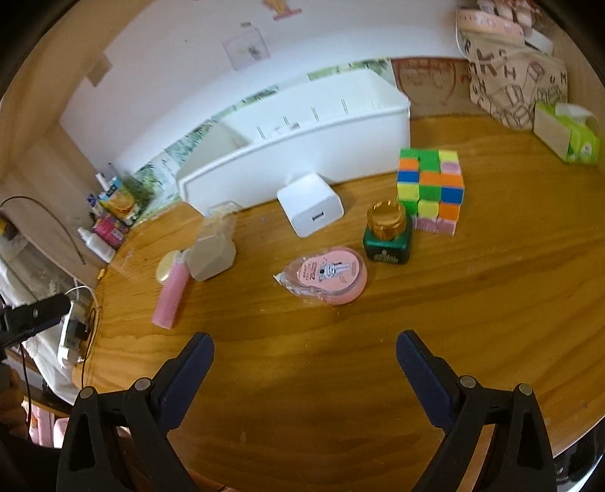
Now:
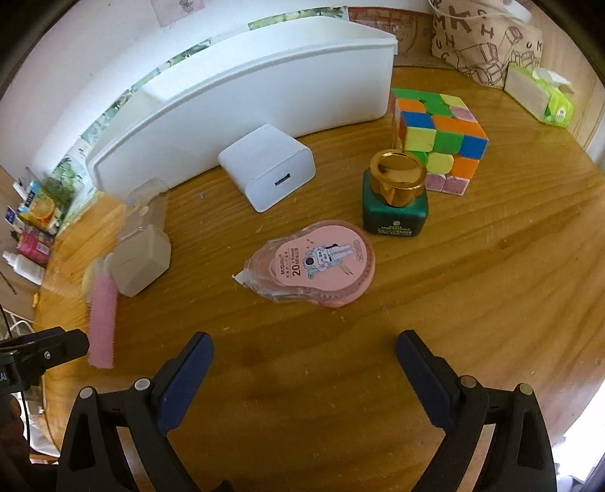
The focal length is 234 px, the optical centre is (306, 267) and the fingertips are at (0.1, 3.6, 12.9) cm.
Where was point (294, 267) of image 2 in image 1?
[311, 273]
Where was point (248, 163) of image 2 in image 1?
[295, 201]
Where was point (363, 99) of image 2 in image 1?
[380, 157]
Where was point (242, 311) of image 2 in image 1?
[276, 300]
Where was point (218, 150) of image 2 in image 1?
[277, 188]
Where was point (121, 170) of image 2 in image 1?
[204, 191]
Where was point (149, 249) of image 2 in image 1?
[219, 250]
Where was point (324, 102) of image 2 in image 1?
[356, 158]
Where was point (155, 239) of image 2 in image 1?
[225, 244]
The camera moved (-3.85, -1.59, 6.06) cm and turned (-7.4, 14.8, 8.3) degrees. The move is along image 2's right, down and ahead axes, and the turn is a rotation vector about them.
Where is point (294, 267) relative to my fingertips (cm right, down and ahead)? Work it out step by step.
Same point in image 1: (311, 273)
Lens distortion: small
Without the rotation = (311, 273) rotated by (7.4, -14.8, -8.3) degrees = (248, 246)
Parallax in x = 248 - 294 = -46 px
Pixels from centre = 248 - 306 = -58 px
Depth = (focal length * move right - pixels from centre * move ahead) / parallax = (234 * (-3.85) - (-58) * 6.06) / (-46) = (-900.9 - (-351.48)) / (-46) = -549.42 / (-46) = 11.9 cm
Right of the camera = (x - centre x) * depth / focal length = (294 - 306) * 11.9 / 234 = -0.6 cm
Down from the camera = (y - centre y) * depth / focal length = (267 - 267) * 11.9 / 234 = 0.0 cm
Offset = (right, down, depth) - fingertips = (-0.6, 0.0, 11.9) - (0.1, 3.6, 12.9) = (-0.7, -3.6, -1.0) cm
Between the fingers? no
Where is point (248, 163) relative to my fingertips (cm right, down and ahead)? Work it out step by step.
Same point in image 1: (295, 201)
Lens distortion: too large to triangulate
Depth ≈ 14.5 cm
Right of the camera ≈ -4.0 cm
Down from the camera ≈ -7.1 cm
Offset = (right, down, depth) - fingertips = (-4.0, -7.1, 14.5) - (0.1, 3.6, 12.9) = (-4.1, -10.7, 1.6) cm
Between the fingers? no
